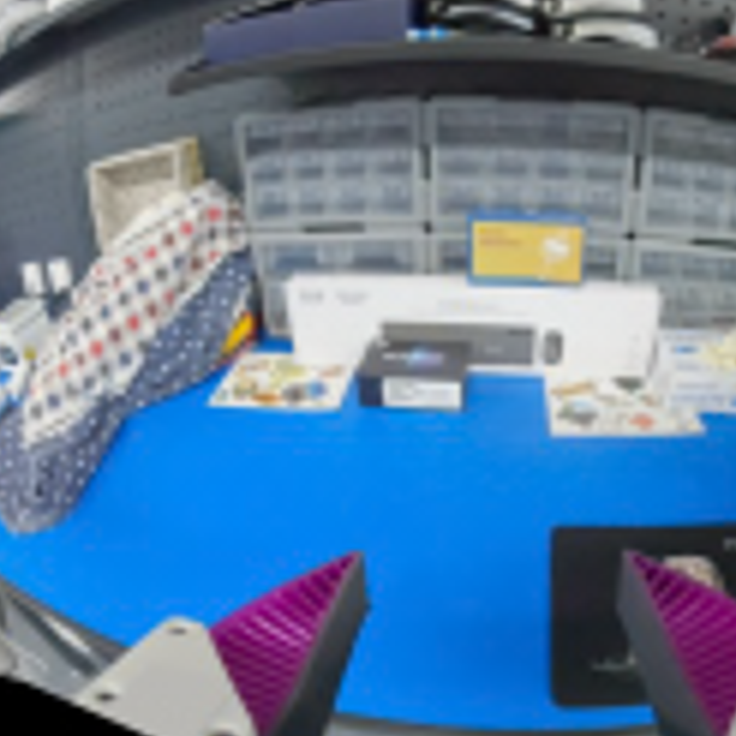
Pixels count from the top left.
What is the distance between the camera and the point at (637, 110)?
55.6 centimeters
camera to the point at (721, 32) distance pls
56.2 centimeters
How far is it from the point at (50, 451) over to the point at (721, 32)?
119.9 centimeters
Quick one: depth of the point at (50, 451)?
63.7 centimeters
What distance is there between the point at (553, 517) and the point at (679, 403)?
26.9 centimeters
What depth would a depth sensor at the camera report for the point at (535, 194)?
67.1 centimeters
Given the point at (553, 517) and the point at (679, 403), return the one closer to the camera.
the point at (553, 517)
